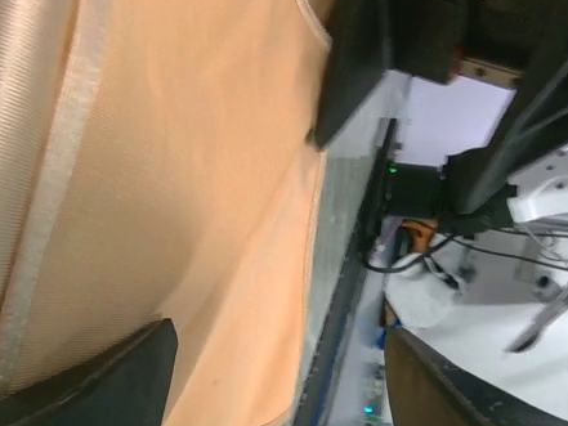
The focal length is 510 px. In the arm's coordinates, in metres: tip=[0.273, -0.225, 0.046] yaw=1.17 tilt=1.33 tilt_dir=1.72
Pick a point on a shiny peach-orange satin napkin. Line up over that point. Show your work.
Shiny peach-orange satin napkin: pixel (123, 176)
Going straight down, the gripper lands at: (165, 319)
Offset right in the image ≈ -0.016 m
Offset up in the image ≈ 0.048 m
Image right, in the arm's axes = (cos(yaw), sin(yaw)) = (cos(1.17), sin(1.17)) = (0.390, 0.921)
Image up, in the arm's axes = (-sin(yaw), cos(yaw)) = (-0.921, 0.390)
Move = offset right × image right + offset up × image up = -0.016 × (0.390, 0.921) + 0.048 × (-0.921, 0.390) = (-0.050, 0.004) m
Target = tip + move = (0.273, -0.225) + (-0.050, 0.004) = (0.223, -0.221) m
Length of the move = √((-0.050)² + 0.004²) = 0.050 m
Lined up already (within 0.02 m)? 0.050 ≥ 0.02, so no
